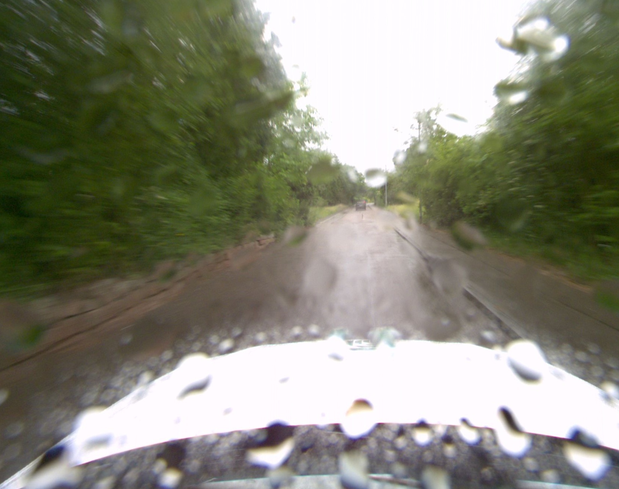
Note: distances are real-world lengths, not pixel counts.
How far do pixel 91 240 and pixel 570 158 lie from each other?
7131mm

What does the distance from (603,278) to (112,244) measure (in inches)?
269

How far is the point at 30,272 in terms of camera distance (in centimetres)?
401

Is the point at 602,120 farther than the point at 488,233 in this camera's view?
No

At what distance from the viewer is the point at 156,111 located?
17.9ft

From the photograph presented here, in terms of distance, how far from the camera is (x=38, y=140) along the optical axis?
11.8 ft

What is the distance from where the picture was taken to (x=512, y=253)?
798cm

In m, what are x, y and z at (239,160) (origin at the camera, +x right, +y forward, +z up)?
(-1.66, 9.07, 2.07)

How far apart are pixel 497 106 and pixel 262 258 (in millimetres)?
7097

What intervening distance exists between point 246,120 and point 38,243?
4.53 metres

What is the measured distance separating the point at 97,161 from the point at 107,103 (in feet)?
2.13

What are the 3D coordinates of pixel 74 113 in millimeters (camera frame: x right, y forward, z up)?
(-2793, 4660, 1582)

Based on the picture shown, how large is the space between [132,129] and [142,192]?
1.27m

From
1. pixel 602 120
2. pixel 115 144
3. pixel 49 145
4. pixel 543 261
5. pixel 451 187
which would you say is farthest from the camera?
pixel 451 187

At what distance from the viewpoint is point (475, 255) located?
8439 millimetres

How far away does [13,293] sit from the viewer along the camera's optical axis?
3796 mm

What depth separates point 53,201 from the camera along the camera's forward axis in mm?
3975

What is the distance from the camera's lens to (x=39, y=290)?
401 centimetres

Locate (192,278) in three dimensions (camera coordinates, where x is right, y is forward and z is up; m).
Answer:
(-2.16, 7.41, -0.60)

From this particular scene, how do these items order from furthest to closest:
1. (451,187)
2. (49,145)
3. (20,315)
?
(451,187) > (20,315) > (49,145)

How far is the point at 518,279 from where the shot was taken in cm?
582

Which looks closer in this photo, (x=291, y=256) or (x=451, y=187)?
(x=291, y=256)

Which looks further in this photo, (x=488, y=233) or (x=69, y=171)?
(x=488, y=233)
